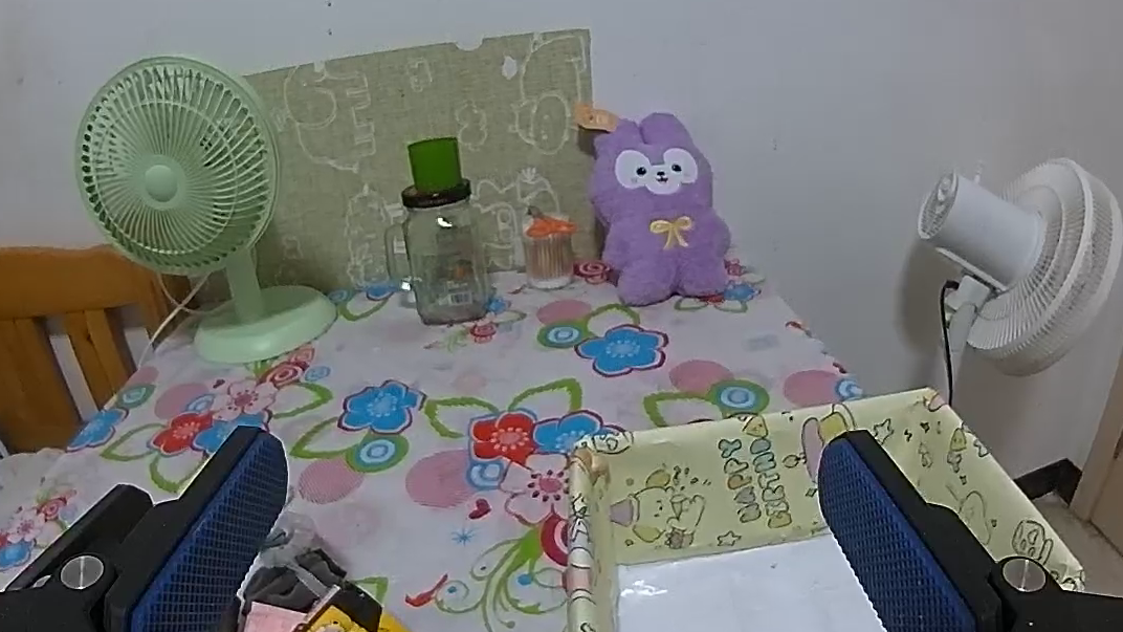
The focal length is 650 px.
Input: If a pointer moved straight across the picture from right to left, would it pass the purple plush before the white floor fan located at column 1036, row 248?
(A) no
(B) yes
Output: A
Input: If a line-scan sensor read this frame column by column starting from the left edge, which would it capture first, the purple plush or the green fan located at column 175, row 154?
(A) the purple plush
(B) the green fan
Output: B
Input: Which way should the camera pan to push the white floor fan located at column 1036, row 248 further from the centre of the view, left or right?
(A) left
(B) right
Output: A
